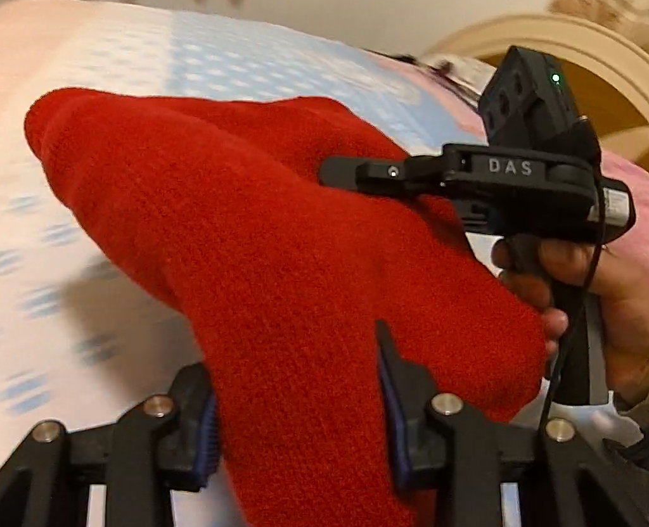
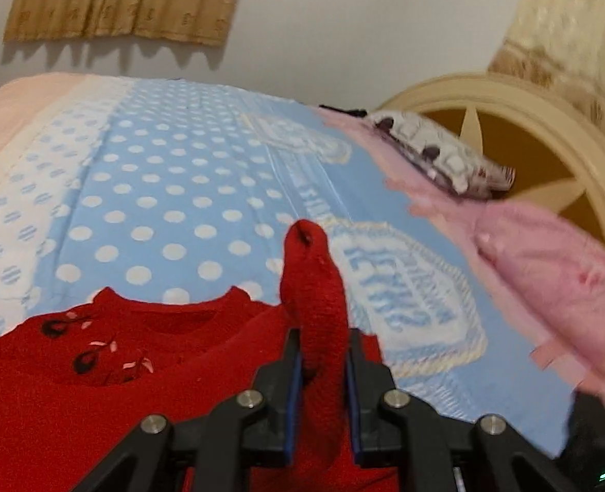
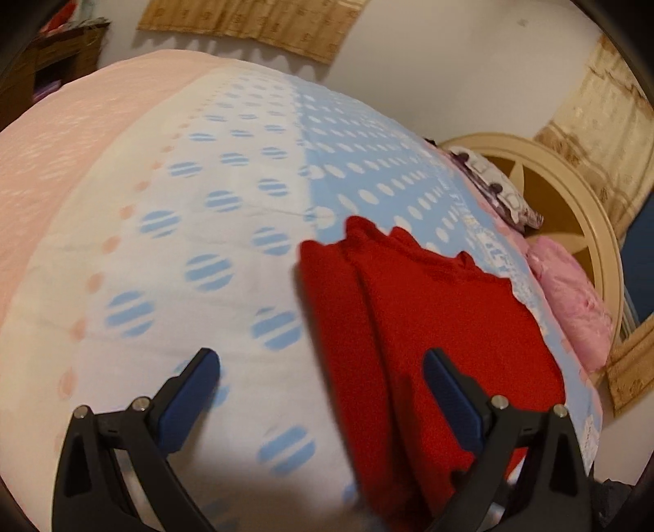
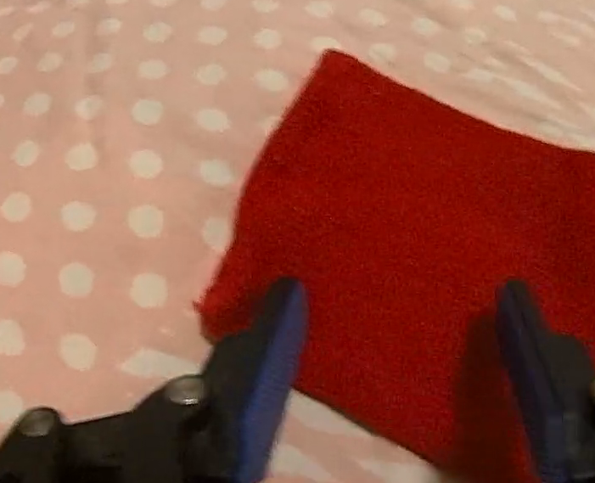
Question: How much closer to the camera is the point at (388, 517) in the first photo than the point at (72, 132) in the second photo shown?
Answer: 43.1 centimeters

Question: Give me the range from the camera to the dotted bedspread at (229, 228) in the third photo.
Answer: about 16.1 centimeters

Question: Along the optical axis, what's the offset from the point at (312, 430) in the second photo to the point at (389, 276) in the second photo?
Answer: about 34.6 centimeters

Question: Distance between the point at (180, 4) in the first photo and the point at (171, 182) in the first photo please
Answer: about 212.7 centimeters

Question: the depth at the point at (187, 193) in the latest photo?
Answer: about 16.1 centimeters

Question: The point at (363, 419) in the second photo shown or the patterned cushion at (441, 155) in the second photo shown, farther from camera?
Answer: the patterned cushion at (441, 155) in the second photo shown

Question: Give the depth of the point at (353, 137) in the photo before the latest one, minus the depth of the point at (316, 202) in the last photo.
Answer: 30.4 centimeters

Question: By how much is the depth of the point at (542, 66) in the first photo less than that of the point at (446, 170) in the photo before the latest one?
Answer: 55.5 centimeters

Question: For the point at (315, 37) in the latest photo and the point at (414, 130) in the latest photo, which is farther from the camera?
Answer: the point at (315, 37) in the latest photo

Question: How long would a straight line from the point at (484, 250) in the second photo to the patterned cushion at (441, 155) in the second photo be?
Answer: about 38.3 centimeters

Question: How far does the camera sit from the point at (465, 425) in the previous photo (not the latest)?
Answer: about 6.6 centimeters

